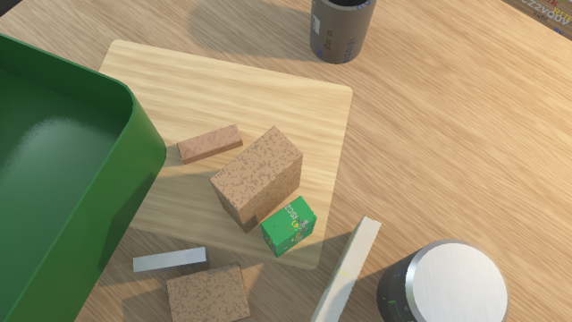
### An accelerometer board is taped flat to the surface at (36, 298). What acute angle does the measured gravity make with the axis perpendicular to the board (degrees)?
90

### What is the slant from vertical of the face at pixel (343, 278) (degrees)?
90

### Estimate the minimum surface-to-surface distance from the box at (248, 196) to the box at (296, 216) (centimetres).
1.4

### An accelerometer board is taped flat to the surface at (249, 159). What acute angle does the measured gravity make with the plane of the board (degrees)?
90

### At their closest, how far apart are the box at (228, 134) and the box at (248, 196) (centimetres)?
3.8

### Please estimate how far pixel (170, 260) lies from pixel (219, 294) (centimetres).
5.6

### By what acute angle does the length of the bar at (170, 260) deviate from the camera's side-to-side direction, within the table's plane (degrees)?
9

